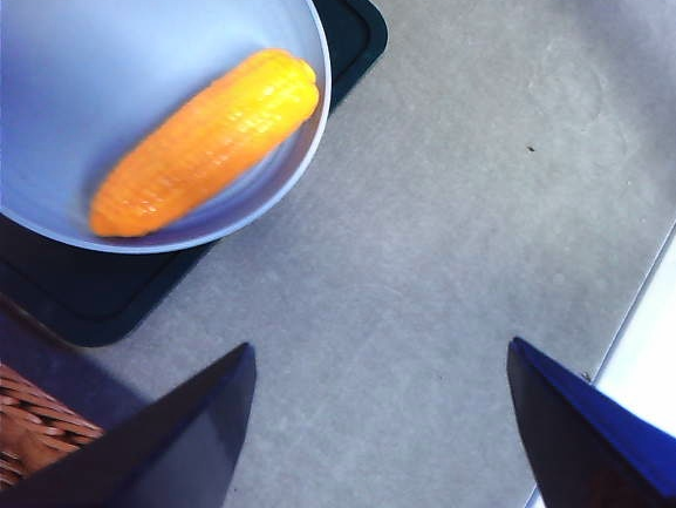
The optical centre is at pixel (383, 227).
from the fingertips to the corn, what's the x, y, z offset in millimeters? axes are x right, y up, z backward.
Answer: (-88, 71, -137)
